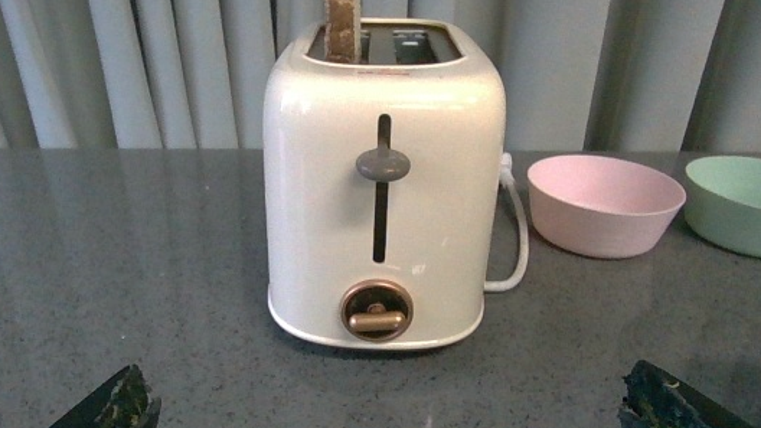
<question>How far apart are the jaw tips and the toaster near <385, 144>? Answer in centimetres. Leave out the unit.</question>
<answer>18.1</answer>
<question>The green bowl near <755, 228>: left or right of the hand?</question>
<answer>right</answer>
<question>Quick check: fingertips to the green bowl near <755, 228>, along the approach axis, how far? Answer in centimetres. Leave out the unit.</question>
<answer>29.8</answer>
